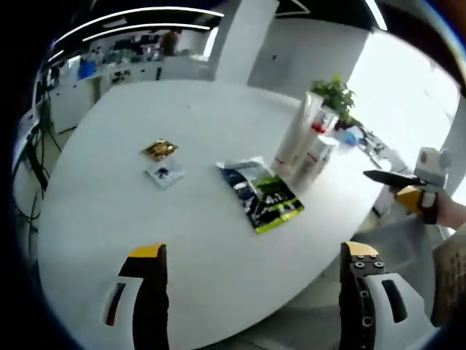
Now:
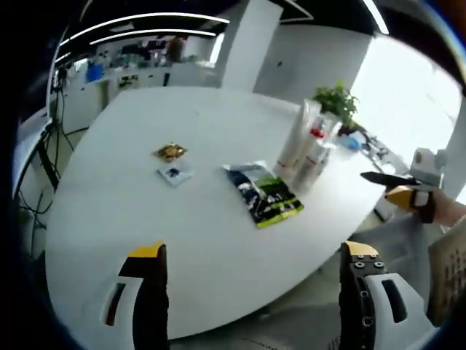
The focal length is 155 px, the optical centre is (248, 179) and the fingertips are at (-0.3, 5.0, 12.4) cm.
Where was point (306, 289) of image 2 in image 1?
[310, 294]
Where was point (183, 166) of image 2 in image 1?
[173, 165]
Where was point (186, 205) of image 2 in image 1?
[178, 209]
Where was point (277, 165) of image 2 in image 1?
[275, 161]
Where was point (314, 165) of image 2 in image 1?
[316, 162]
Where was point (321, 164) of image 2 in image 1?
[322, 161]
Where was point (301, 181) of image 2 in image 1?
[300, 179]
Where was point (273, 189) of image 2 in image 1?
[272, 189]
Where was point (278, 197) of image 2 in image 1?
[277, 197]
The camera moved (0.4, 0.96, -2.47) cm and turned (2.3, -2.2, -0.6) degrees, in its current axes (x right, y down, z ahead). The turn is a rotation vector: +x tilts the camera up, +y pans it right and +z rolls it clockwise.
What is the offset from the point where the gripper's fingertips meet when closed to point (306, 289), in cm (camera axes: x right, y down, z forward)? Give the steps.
Match in image 1: (310, 294)
Lens distortion: too large to triangulate
Estimated depth ≈ 18.5 cm
Right of the camera ≈ 9.2 cm
Down from the camera ≈ 17.1 cm
Offset = (right, down, depth) − fingertips = (9.2, 17.1, 18.5) − (-0.3, 5.0, 12.4) = (9.5, 12.1, 6.1) cm
Would closing now pinch that exact spot? no
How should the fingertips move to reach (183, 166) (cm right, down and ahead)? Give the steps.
Match in image 1: (173, 165)
Lens distortion: small
Without the rotation = (173, 165) rotated by (-2.3, 2.2, 0.6) degrees = (181, 171)
Parallax in y = 171 − 166 = 5 px, too small to triangulate
Estimated depth ≈ 30.1 cm
Right of the camera ≈ -13.4 cm
Down from the camera ≈ -2.7 cm
Offset = (right, down, depth) − fingertips = (-13.4, -2.7, 30.1) − (-0.3, 5.0, 12.4) = (-13.1, -7.7, 17.7) cm
Would closing now pinch that exact spot? no
